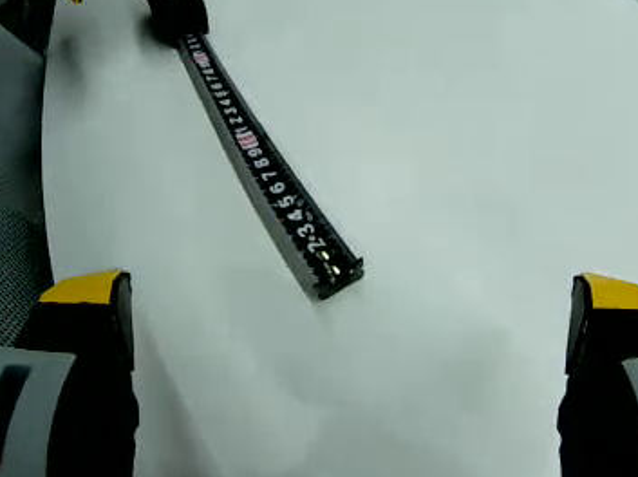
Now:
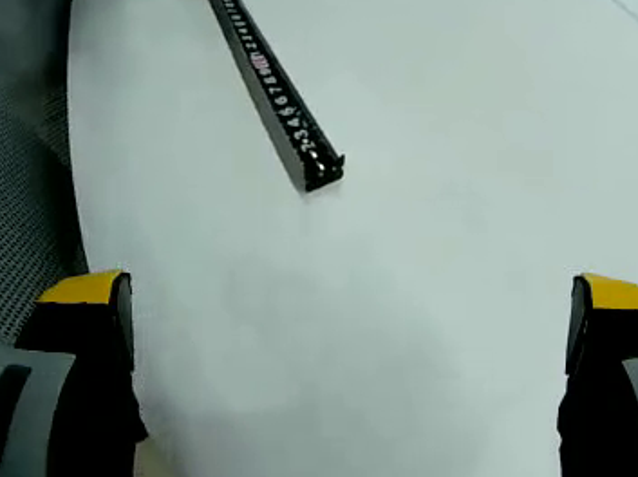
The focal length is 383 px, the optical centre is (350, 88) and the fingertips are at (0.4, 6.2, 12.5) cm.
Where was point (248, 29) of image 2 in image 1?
[231, 100]
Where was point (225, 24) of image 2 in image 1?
[204, 95]
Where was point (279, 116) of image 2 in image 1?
[276, 209]
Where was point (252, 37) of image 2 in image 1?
[236, 109]
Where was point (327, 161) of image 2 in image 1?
[343, 263]
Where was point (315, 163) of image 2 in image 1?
[327, 266]
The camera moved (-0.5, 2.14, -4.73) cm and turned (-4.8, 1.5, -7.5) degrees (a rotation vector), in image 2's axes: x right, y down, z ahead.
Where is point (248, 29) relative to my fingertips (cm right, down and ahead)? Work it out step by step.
In image 1: (231, 100)
Lens distortion: small
Corrected for the turn = (231, 100) rotated by (4.8, -1.5, 7.5) degrees = (221, 51)
Parallax in x = 221 - 248 = -27 px
Pixels from centre = 221 - 350 = -129 px
Depth = (focal length * move right - pixels from centre * move ahead) / parallax = (383 * (-0.5) - (-129) * (-4.73)) / (-27) = (-191.5 - 610.17) / (-27) = -801.67 / (-27) = 29.7 cm
Right of the camera ~ -8.2 cm
Down from the camera ~ -4.7 cm
Offset = (right, down, depth) - fingertips = (-8.2, -4.7, 29.7) - (0.4, 6.2, 12.5) = (-8.6, -10.9, 17.2) cm
Between the fingers? no
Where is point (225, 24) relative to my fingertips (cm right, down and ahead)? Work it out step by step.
In image 1: (204, 95)
Lens distortion: small
Corrected for the turn = (204, 95) rotated by (4.8, -1.5, 7.5) degrees = (194, 43)
Parallax in x = 194 - 225 = -31 px
Pixels from centre = 194 - 350 = -156 px
Depth = (focal length * move right - pixels from centre * move ahead) / parallax = (383 * (-0.5) - (-156) * (-4.73)) / (-31) = (-191.5 - 737.88) / (-31) = -929.38 / (-31) = 30.0 cm
Right of the camera ~ -10.3 cm
Down from the camera ~ -5.3 cm
Offset = (right, down, depth) - fingertips = (-10.3, -5.3, 30.0) - (0.4, 6.2, 12.5) = (-10.7, -11.5, 17.5) cm
Between the fingers? no
